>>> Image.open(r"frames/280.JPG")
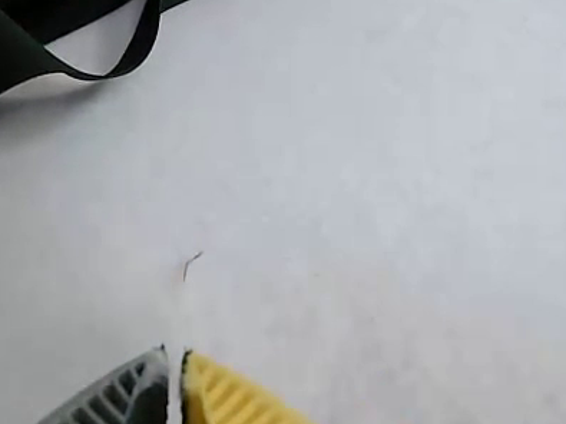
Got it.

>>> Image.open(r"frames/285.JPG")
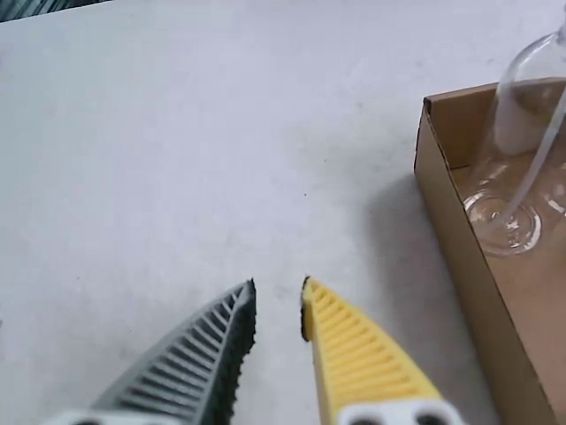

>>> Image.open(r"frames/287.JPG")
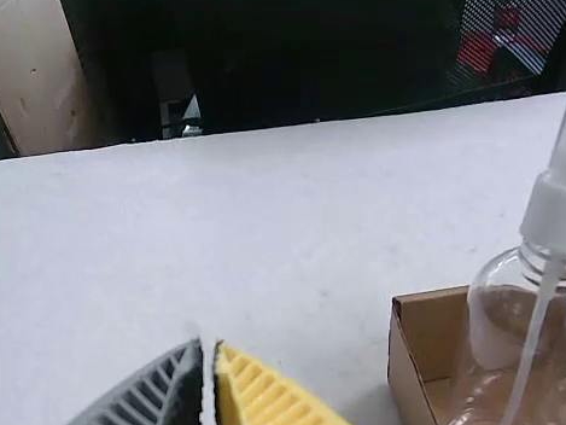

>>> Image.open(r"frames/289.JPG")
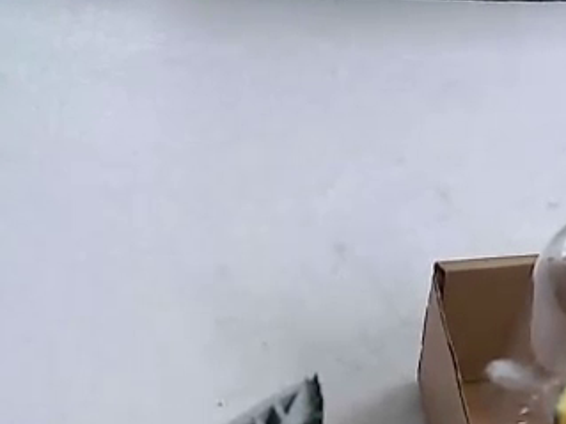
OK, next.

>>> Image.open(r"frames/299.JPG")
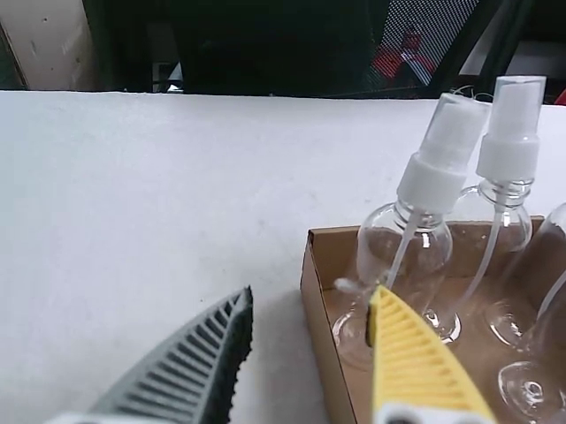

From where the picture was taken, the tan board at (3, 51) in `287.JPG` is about 96 cm away.
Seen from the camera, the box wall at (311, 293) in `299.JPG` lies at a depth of 23 cm.
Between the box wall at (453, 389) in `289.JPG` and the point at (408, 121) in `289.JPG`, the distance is 18 cm.
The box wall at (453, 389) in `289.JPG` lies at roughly 21 cm from the camera.
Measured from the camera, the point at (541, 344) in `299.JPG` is 24 cm away.
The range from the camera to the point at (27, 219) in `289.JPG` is 33 cm.
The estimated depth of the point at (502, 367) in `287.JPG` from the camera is 18 cm.
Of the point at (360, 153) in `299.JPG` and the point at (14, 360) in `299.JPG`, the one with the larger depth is the point at (360, 153) in `299.JPG`.
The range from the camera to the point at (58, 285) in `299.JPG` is 26 cm.
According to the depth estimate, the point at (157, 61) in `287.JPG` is 156 cm from the camera.
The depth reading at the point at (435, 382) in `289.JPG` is 23 cm.
